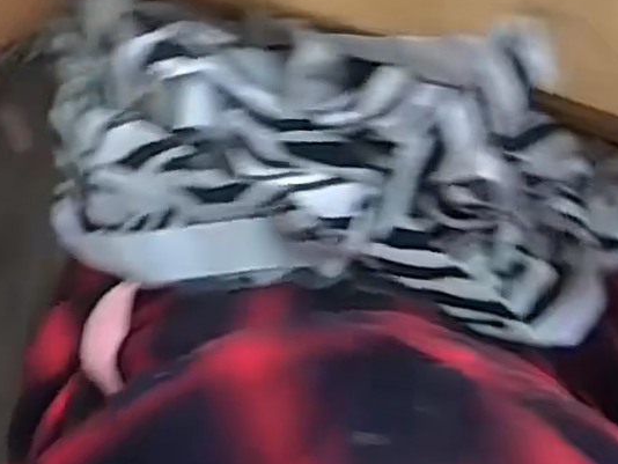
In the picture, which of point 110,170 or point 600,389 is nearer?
point 110,170

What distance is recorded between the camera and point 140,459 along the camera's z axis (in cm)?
24.4

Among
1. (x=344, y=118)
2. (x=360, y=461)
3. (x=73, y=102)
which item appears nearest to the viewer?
(x=360, y=461)

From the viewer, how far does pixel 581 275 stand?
1.510ft

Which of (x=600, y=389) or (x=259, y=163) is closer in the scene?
(x=259, y=163)

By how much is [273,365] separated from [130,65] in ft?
0.741

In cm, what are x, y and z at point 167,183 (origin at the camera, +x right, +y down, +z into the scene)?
(-7.6, -2.6, 43.9)

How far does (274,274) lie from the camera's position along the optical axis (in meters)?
0.456

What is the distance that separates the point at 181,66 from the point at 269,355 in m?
0.201

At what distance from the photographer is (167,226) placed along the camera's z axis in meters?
0.460

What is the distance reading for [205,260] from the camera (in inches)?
17.91

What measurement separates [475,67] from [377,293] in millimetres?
130

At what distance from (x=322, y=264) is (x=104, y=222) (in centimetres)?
12.6

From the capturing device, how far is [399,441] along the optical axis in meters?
0.234

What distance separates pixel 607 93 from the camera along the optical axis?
42.5 cm

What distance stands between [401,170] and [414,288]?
0.072m

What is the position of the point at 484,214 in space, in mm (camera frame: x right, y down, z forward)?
(88, -9, 420)

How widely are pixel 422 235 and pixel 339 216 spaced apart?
5.0cm

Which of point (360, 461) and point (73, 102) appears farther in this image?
point (73, 102)

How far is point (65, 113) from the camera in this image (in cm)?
48.4

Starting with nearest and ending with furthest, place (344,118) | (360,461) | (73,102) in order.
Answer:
1. (360,461)
2. (344,118)
3. (73,102)

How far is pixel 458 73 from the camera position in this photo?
15.49 inches

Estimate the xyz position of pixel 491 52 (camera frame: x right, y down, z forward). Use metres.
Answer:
(0.086, -0.085, 0.392)
